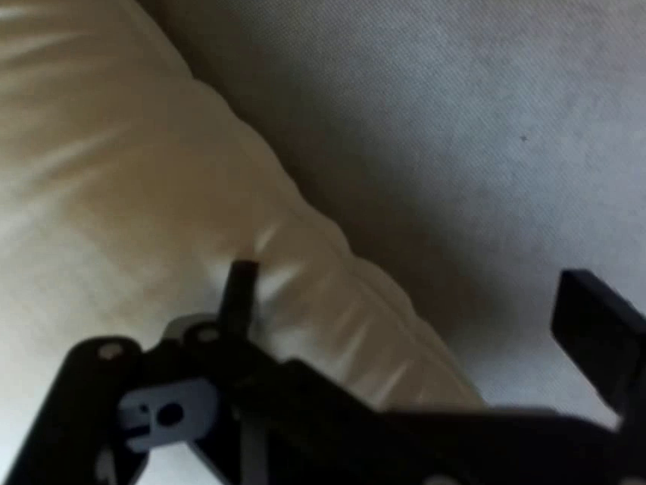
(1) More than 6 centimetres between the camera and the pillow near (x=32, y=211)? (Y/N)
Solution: Y.
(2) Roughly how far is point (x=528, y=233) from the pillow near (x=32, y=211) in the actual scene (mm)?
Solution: They're about 183 millimetres apart.
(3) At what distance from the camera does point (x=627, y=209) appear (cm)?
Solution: 22.1 centimetres or so.
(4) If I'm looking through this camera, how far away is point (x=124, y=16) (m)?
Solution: 0.175 metres or so.
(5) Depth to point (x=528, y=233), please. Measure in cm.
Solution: Somewhere near 23.1 centimetres.
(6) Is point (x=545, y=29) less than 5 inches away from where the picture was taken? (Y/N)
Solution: N.
